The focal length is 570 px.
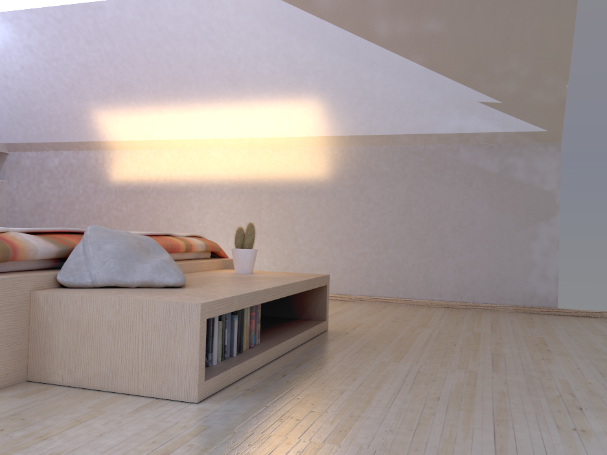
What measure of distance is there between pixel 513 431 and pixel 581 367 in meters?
1.03

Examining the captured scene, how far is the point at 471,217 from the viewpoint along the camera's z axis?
4296 mm

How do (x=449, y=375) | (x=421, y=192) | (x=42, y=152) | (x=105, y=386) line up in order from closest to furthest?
1. (x=105, y=386)
2. (x=449, y=375)
3. (x=421, y=192)
4. (x=42, y=152)

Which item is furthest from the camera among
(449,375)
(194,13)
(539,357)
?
(194,13)

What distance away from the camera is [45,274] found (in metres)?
2.02

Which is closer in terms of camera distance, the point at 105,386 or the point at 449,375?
the point at 105,386

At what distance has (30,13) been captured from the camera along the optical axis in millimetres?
4492

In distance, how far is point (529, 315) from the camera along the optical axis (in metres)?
4.04

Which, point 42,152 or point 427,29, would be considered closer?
point 427,29

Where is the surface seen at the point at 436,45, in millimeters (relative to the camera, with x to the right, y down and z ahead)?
(901, -1226, 3856)

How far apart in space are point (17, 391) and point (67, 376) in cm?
15

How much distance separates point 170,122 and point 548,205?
3090 mm

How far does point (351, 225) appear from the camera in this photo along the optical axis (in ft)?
15.0

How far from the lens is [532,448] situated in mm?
1469

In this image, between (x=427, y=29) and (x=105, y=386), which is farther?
(x=427, y=29)

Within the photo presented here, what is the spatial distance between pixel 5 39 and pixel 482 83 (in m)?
3.81

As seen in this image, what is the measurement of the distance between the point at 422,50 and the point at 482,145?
2.88ft

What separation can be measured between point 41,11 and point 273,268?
270cm

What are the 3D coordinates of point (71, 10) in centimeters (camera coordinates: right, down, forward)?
(-177, -166, 437)

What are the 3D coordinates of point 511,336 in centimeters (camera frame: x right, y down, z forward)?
(114, 60, 314)

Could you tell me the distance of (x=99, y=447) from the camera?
1.39m

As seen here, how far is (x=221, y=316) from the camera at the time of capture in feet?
6.87

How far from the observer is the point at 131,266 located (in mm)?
2171
